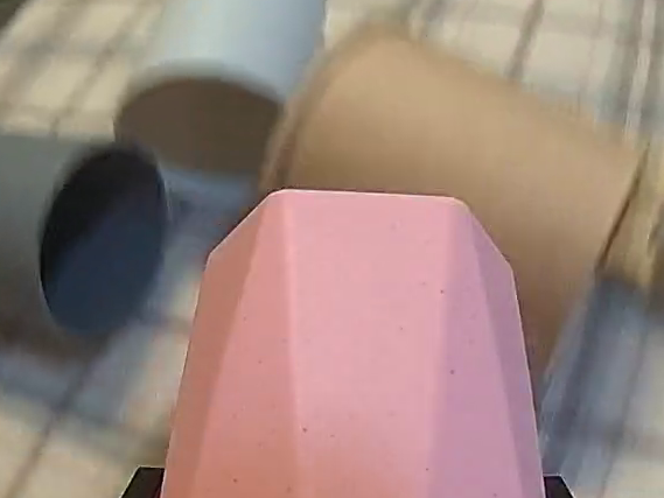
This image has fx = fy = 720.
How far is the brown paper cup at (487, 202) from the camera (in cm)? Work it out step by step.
True span: about 8.9 cm
Edges: (299, 92), (597, 266)
Span in the image = sqrt((597 - 299)^2 + (266 - 92)^2) = 345 px
Depth = focal length * true span / span in the image = 720 * 8.9 / 345 = 18.6 cm
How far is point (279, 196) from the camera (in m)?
0.11
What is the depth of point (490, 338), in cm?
10.0
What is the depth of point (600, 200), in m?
0.17
